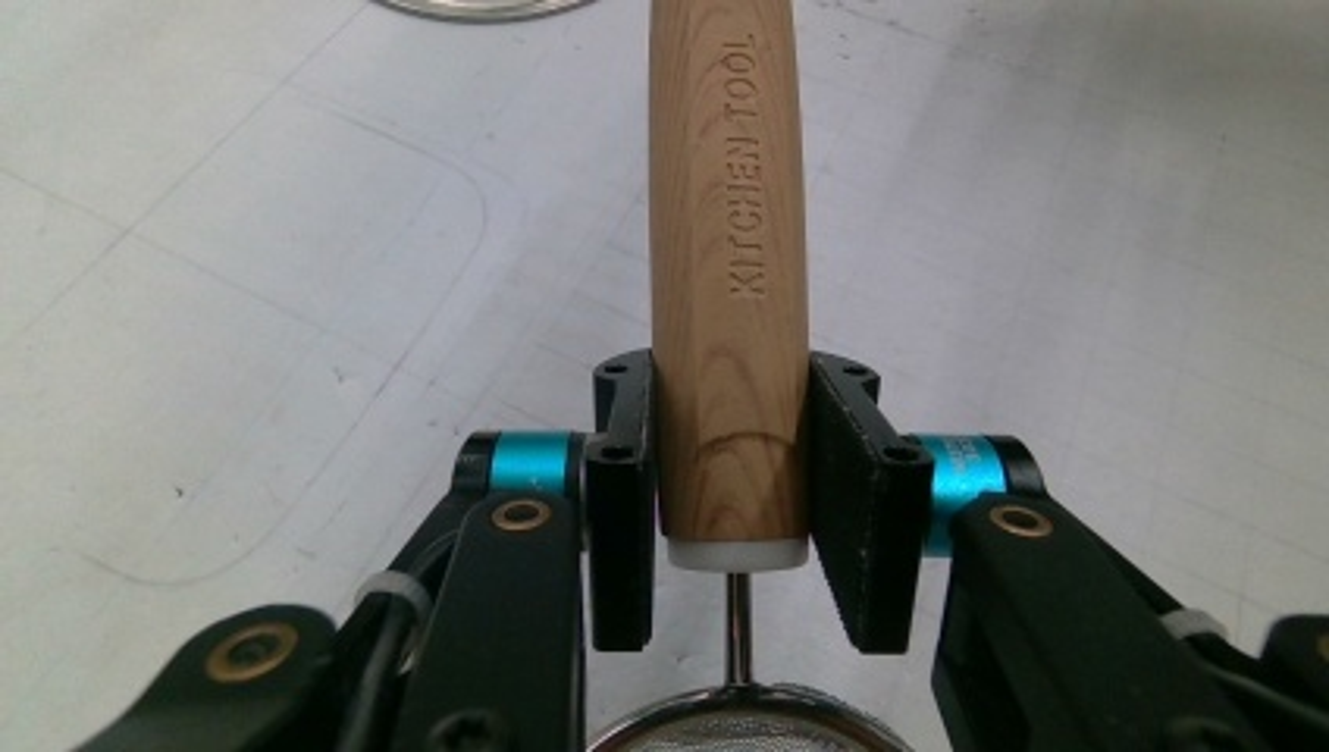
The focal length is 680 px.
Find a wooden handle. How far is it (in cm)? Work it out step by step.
Location: (725, 142)
Opposite edges: (652, 286), (802, 283)
Span in the image = √((802 − 652)² + (286 − 283)²) = 150 px
True span ≈ 2.0 cm
Depth = focal length × true span / span in the image = 680 × 2.0 / 150 = 9.1 cm
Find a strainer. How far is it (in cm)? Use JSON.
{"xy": [744, 715], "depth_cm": 8.4}
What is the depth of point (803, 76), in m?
0.242
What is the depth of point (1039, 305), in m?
0.205
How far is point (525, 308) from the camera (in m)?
0.199
